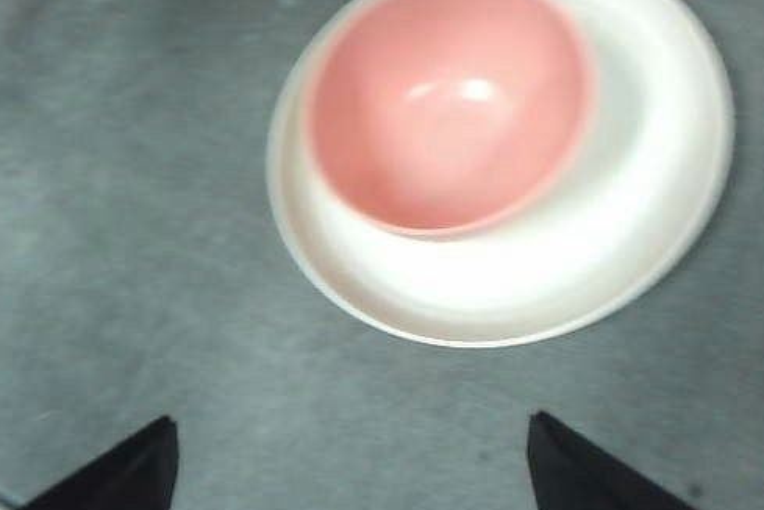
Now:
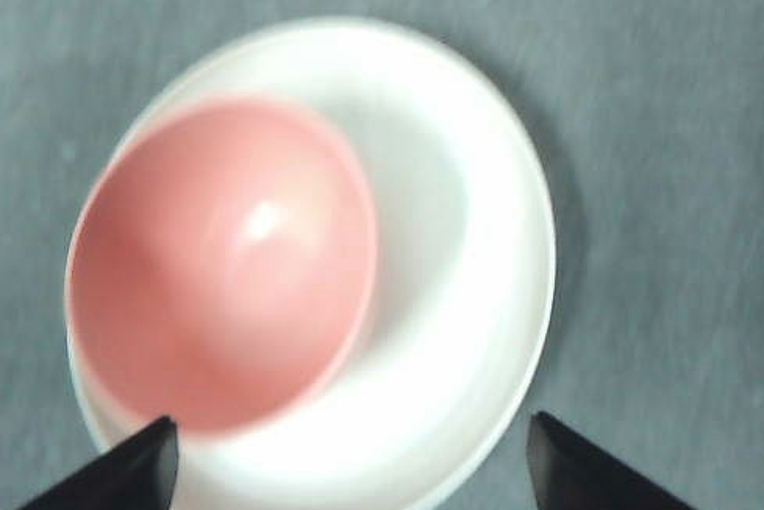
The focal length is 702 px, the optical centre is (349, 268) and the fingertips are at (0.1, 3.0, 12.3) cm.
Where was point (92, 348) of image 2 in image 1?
[318, 142]
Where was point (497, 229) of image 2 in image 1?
[668, 145]
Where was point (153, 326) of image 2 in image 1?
[356, 147]
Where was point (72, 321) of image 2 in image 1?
[309, 118]
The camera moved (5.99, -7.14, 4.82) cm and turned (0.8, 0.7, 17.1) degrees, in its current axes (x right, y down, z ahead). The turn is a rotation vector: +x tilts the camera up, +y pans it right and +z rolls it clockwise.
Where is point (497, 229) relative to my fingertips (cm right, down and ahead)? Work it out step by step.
Match in image 1: (668, 145)
Lens distortion: small
Without the rotation = (668, 145) rotated by (-0.8, -0.7, -17.1) degrees = (609, 69)
Shift in y = 69 - 229 = -160 px
Pixels from centre = 69 - 268 = -199 px
Depth = (focal length × move down - pixels from centre × move ahead) / shift = (702 × (-7.14) - (-199) × 4.82) / (-160) = (-5012.28 - (-959.18)) / (-160) = -4053.1 / (-160) = 25.3 cm
Right of the camera = (x - centre x) × depth / focal length = (497 - 349) × 25.3 / 702 = 5.3 cm
Down from the camera = (y - centre y) × depth / focal length = (229 - 268) × 25.3 / 702 = -1.4 cm
Offset = (right, down, depth) - fingertips = (5.3, -1.4, 25.3) - (0.1, 3.0, 12.3) = (5.2, -4.4, 13.0) cm
Between the fingers? no
